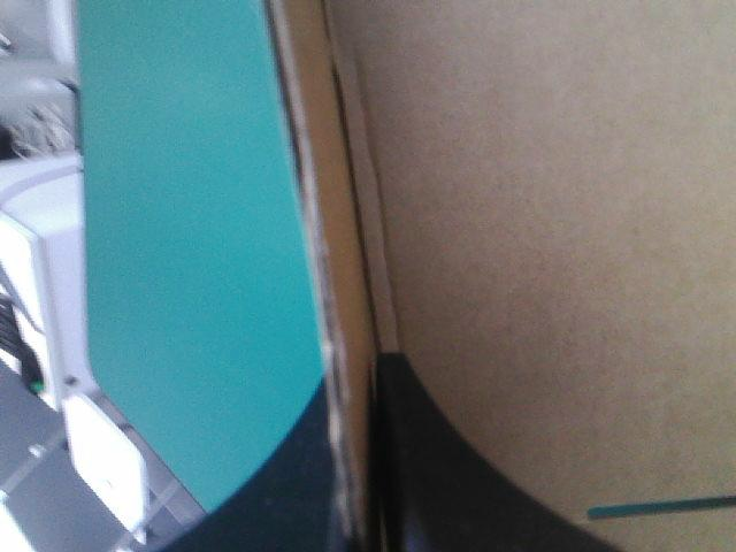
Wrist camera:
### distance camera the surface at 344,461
Roughly 7.8 cm from the viewpoint.

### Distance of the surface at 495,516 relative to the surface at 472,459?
1.5 cm

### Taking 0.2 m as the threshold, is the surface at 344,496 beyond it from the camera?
No

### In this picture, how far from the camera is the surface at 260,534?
The camera is 6.1 cm from the surface at 260,534.

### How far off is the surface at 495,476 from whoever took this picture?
Close to 7.4 cm.

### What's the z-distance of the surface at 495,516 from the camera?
The surface at 495,516 sits about 6.3 cm away.

